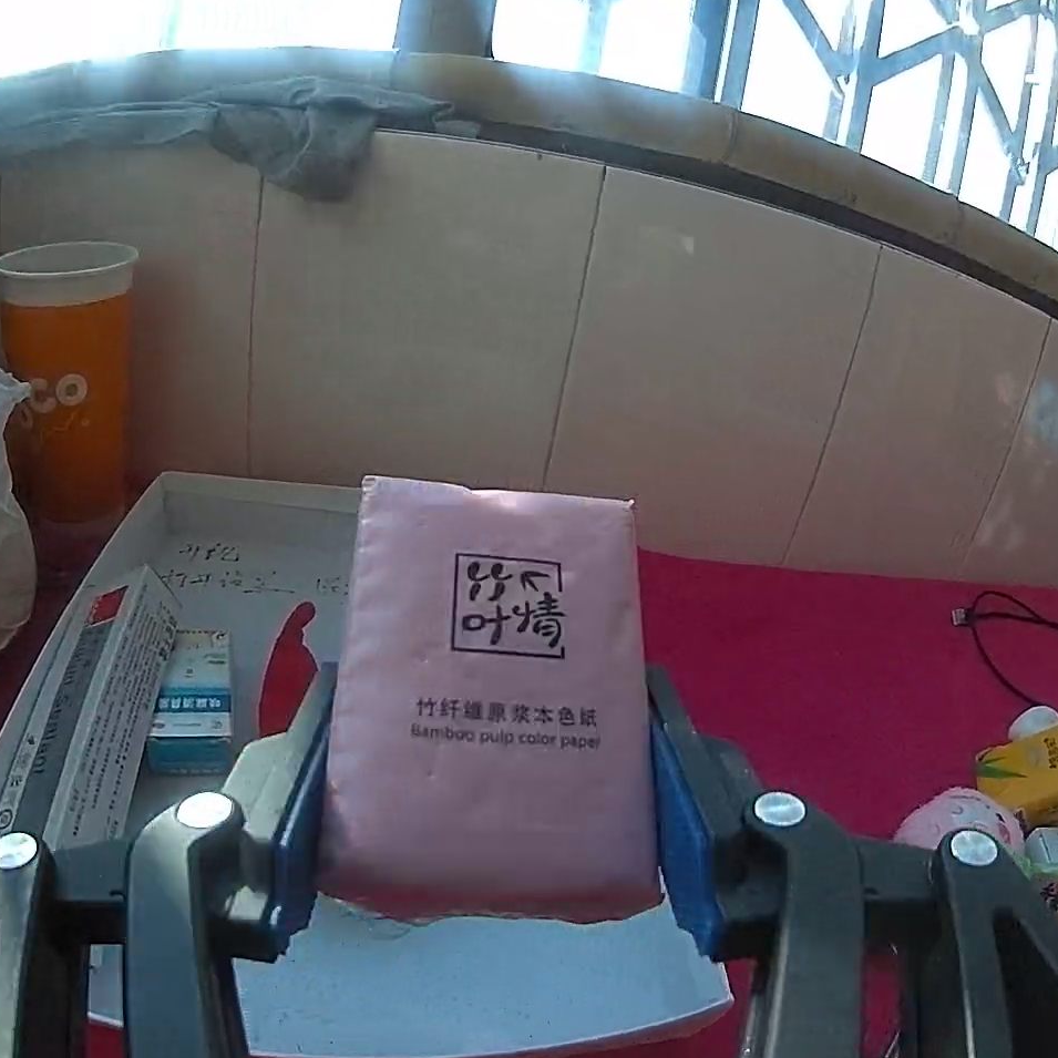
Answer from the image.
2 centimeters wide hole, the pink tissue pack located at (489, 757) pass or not no
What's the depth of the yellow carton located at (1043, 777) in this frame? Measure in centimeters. about 24.0 centimeters
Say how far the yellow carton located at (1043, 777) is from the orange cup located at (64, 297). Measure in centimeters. about 55.5 centimeters
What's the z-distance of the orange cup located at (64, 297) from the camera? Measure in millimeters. about 288 millimeters
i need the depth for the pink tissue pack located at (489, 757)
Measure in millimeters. about 92 millimeters
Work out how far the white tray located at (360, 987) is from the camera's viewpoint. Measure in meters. about 0.186 meters
